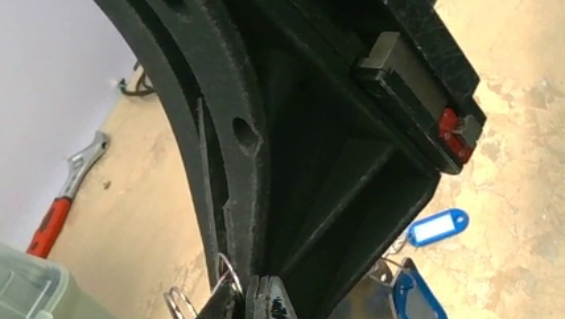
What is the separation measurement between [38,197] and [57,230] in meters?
0.104

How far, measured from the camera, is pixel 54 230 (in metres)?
0.742

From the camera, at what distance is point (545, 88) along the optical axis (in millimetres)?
468

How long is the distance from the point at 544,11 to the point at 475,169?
18.2 cm

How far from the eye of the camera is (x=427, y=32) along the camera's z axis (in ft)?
0.447

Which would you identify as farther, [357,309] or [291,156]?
[357,309]

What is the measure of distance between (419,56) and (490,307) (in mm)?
287

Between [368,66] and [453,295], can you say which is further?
[453,295]

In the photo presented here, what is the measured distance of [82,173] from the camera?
802 mm

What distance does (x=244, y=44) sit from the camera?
0.125 meters

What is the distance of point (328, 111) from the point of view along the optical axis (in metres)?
0.146

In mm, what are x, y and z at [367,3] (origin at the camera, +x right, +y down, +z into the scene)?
(19, -34, 127)

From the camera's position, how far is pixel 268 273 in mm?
149

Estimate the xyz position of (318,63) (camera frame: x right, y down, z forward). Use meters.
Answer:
(0.008, -0.021, 0.128)

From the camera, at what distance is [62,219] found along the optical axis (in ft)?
2.475

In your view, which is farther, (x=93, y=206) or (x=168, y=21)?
(x=93, y=206)

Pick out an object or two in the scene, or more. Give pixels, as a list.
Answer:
- keys (419, 317)
